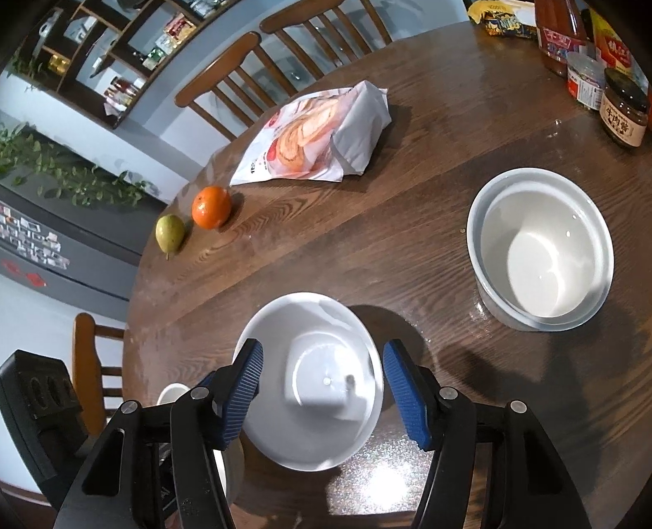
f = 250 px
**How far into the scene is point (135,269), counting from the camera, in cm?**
Depth: 101.1 centimetres.

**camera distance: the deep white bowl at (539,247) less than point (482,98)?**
yes

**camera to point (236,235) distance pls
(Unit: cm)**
Maybe 31.0 centimetres.

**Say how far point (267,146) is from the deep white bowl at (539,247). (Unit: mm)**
They're about 307 millimetres apart.

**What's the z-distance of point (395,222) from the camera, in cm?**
I'd estimate 20.0 centimetres.

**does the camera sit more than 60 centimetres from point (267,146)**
no

